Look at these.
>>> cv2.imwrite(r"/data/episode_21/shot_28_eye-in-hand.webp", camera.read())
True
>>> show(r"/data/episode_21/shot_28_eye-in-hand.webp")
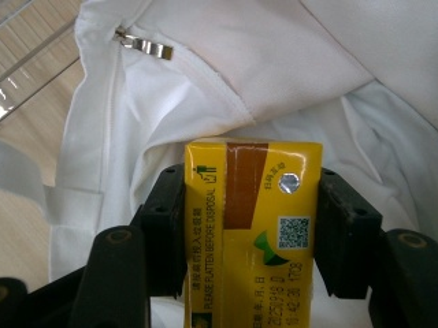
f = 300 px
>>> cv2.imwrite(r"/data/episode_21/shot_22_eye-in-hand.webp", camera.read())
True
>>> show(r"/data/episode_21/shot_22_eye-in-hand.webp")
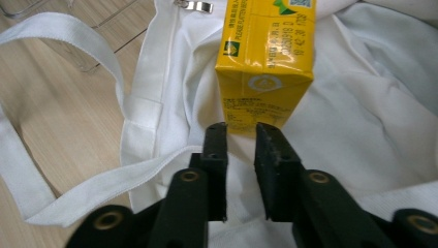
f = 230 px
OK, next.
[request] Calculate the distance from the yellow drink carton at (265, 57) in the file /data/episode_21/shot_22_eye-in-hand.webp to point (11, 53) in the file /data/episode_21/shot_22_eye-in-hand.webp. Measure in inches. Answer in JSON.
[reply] {"answer_in": 11.5}
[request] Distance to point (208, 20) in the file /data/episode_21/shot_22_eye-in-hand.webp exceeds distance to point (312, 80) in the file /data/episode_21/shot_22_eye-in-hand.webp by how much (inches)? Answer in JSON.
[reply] {"answer_in": 4.5}
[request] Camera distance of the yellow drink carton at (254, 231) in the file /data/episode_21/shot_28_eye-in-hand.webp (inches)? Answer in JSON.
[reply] {"answer_in": 3.4}
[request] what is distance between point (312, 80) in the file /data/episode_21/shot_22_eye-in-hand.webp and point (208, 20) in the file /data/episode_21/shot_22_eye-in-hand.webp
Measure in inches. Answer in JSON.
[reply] {"answer_in": 5.7}
